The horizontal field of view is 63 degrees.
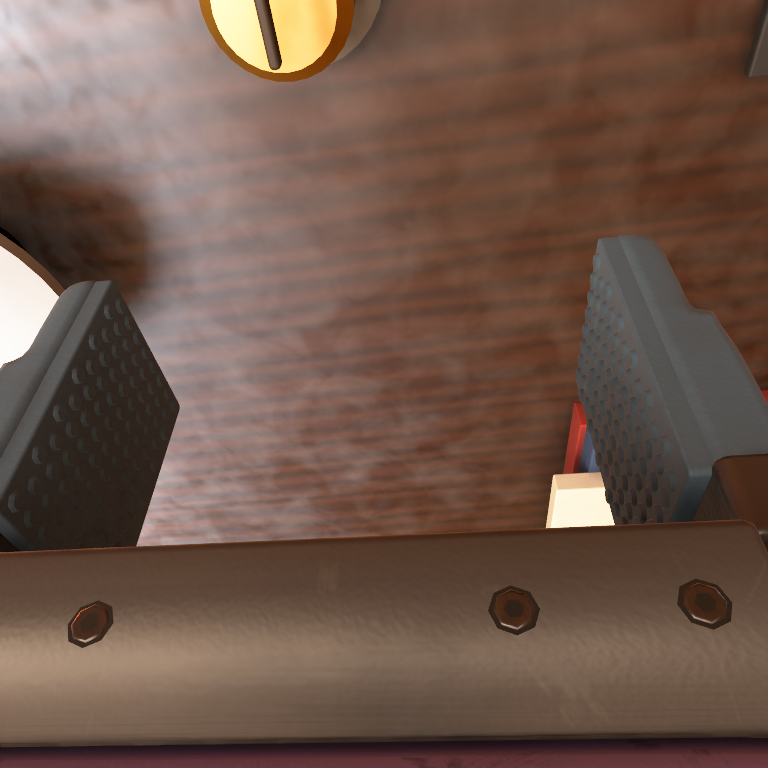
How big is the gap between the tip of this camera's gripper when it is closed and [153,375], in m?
0.046

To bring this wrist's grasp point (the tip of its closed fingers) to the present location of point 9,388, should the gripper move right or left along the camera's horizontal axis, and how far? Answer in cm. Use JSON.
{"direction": "left", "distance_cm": 5.6}

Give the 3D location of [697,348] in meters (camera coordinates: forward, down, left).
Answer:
(0.090, -0.005, -0.045)

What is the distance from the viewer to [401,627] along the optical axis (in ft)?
0.200

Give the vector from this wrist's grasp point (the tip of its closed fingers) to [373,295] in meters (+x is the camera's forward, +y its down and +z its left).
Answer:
(0.339, -0.056, 0.003)

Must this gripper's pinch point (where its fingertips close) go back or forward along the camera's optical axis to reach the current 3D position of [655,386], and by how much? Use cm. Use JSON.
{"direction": "back", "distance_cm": 4.3}

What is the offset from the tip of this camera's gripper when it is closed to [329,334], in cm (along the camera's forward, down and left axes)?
(36.8, -2.9, 3.9)

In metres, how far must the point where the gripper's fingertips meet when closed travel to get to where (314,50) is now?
0.206

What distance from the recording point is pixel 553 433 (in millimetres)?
585

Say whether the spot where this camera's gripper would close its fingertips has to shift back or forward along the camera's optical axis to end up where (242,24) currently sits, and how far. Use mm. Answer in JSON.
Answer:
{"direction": "forward", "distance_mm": 143}

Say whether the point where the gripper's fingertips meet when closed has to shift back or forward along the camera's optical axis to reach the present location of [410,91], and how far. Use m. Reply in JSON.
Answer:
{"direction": "forward", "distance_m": 0.231}

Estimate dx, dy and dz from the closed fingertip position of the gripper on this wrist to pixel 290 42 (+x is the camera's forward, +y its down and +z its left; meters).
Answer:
(0.148, -0.141, 0.037)

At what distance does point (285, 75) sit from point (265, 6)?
0.046 meters

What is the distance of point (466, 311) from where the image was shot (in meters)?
0.480

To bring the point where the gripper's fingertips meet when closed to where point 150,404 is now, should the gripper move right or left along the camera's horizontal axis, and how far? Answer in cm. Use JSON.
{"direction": "left", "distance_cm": 4.4}

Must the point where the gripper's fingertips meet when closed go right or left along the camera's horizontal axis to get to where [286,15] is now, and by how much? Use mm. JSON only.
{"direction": "left", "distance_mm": 37}

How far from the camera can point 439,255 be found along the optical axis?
443 millimetres

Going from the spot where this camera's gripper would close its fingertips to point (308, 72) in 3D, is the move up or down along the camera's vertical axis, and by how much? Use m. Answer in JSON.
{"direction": "up", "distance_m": 0.134}

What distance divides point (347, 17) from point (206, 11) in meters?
0.061
